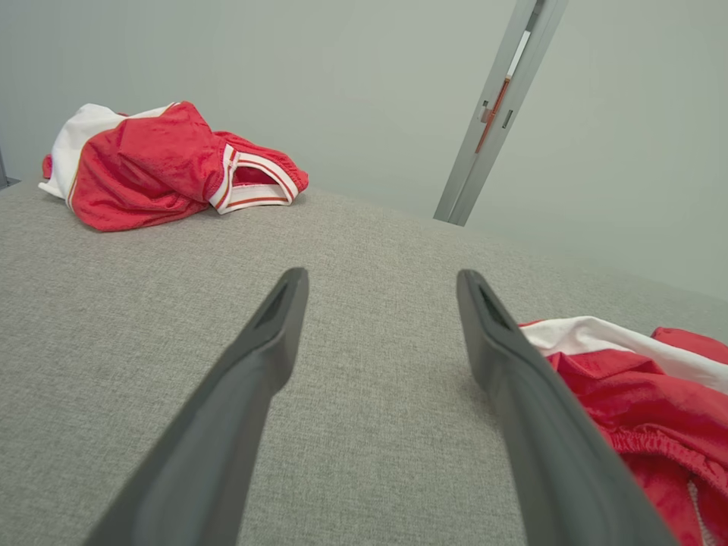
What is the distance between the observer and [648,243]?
2.674 feet

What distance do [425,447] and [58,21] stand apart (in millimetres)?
920

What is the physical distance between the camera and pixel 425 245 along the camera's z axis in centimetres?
40.4

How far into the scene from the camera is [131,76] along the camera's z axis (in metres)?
0.686

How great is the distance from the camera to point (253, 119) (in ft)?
2.354

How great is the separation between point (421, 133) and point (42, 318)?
0.656 metres

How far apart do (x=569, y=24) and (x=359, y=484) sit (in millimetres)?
762

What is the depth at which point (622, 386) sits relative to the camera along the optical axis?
0.723 feet

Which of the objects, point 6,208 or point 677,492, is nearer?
point 677,492

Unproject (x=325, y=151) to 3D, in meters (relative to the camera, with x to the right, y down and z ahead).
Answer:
(-0.076, -0.249, 0.744)

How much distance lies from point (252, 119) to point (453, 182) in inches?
16.74

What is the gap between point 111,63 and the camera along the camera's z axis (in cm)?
67.4

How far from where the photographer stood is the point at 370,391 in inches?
9.16

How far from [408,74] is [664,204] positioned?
61.4 cm

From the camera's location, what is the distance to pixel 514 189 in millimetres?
768

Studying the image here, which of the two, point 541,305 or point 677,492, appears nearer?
point 677,492

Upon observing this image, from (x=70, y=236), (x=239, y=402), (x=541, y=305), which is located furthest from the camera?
(x=541, y=305)

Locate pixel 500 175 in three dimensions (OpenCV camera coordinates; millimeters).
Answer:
(285, -203, 752)

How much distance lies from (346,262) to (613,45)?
2.169 feet

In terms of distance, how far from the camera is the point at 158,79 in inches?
27.03

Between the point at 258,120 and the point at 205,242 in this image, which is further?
the point at 258,120

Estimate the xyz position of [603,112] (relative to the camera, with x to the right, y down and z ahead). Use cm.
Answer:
(45.6, -30.6, 67.3)

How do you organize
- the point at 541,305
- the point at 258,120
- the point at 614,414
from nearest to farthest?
the point at 614,414 → the point at 541,305 → the point at 258,120
